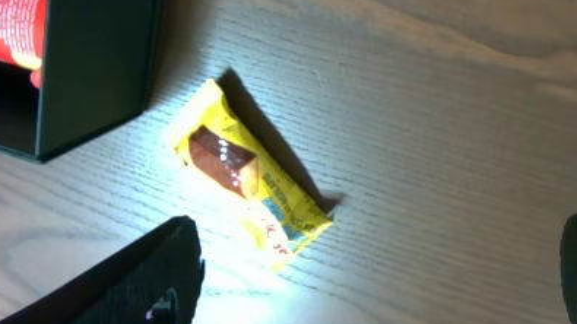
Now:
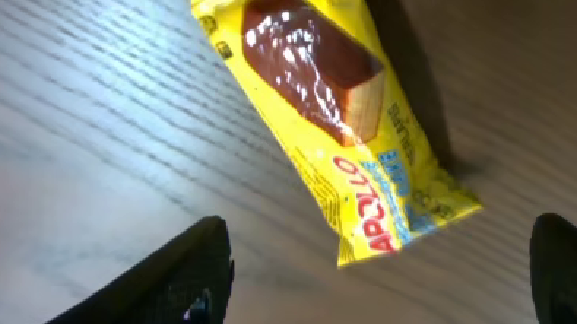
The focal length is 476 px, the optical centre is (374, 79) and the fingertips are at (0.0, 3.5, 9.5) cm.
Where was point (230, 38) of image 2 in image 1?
[185, 156]
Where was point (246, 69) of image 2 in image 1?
[195, 169]
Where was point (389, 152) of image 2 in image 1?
[267, 198]
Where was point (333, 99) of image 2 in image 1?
[234, 176]
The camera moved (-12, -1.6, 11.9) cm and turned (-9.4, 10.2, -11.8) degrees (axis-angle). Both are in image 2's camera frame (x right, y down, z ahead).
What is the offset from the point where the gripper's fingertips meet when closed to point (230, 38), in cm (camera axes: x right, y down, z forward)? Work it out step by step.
Match in image 1: (185, 156)
Lens distortion: small
With the camera's turn undone = (185, 156) rotated by (9.4, -10.2, 11.8) degrees = (75, 28)
Disparity in x = 75 - 230 = -155 px
Pixels from centre = 75 - 374 = -299 px
Depth = (focal length · move right - pixels from centre · move ahead) / disparity = (476 · (-12) - (-299) · 11.9) / (-155) = (-5712 - (-3558.1)) / (-155) = -2153.9 / (-155) = 13.9 cm
Right of the camera = (x - centre x) · depth / focal length = (230 - 374) · 13.9 / 476 = -4.2 cm
Down from the camera = (y - centre y) · depth / focal length = (38 - 79) · 13.9 / 476 = -1.2 cm
From the fingertips = (right, down, depth) - fingertips = (-4.2, -1.2, 13.9) - (0.0, 3.5, 9.5) = (-4.2, -4.7, 4.4) cm
Between the fingers? no
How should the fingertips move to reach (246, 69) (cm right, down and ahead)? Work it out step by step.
Match in image 1: (195, 169)
Lens distortion: small
With the camera's turn undone = (195, 169) rotated by (9.4, -10.2, 11.8) degrees = (85, 44)
Disparity in x = 85 - 246 = -161 px
Pixels from centre = 85 - 374 = -289 px
Depth = (focal length · move right - pixels from centre · move ahead) / disparity = (476 · (-12) - (-289) · 11.9) / (-161) = (-5712 - (-3439.1)) / (-161) = -2272.9 / (-161) = 14.1 cm
Right of the camera = (x - centre x) · depth / focal length = (246 - 374) · 14.1 / 476 = -3.8 cm
Down from the camera = (y - centre y) · depth / focal length = (69 - 79) · 14.1 / 476 = -0.3 cm
From the fingertips = (right, down, depth) - fingertips = (-3.8, -0.3, 14.1) - (0.0, 3.5, 9.5) = (-3.8, -3.8, 4.6) cm
Between the fingers? no
